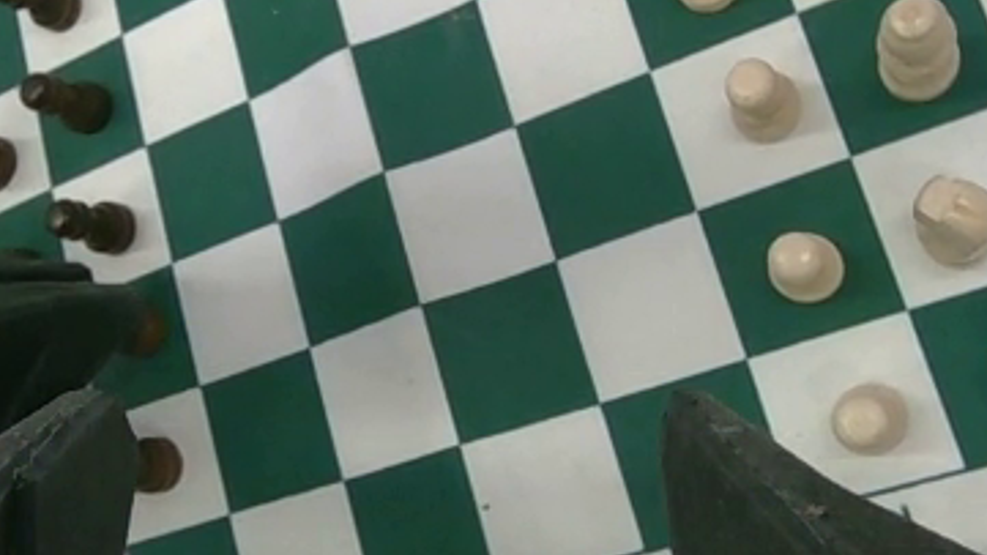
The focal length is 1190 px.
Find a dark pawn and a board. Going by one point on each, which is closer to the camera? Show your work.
Dark pawn: at (75, 102), depth ≈ 35.0 cm
Board: at (463, 206), depth ≈ 31.0 cm
Depths: 31.0 < 35.0
Closer to the camera: board
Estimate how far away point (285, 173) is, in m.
0.33
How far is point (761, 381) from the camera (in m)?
0.28
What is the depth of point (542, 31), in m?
0.31
